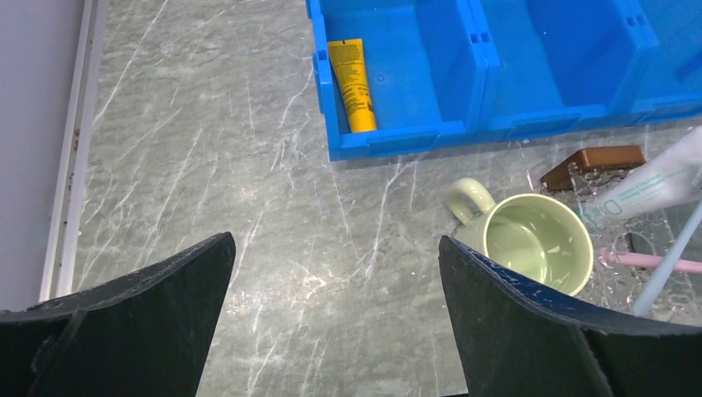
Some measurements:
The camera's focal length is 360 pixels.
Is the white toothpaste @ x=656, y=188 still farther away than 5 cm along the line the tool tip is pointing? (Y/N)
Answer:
Y.
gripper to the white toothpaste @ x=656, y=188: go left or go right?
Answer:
I'd say right.
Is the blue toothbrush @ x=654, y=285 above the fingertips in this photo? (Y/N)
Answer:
N.
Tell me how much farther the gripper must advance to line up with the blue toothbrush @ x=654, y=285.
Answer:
5.4 cm in the pointing direction.
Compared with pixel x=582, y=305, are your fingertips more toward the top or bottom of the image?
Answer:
The fingertips are closer to the top edge than pixel x=582, y=305.
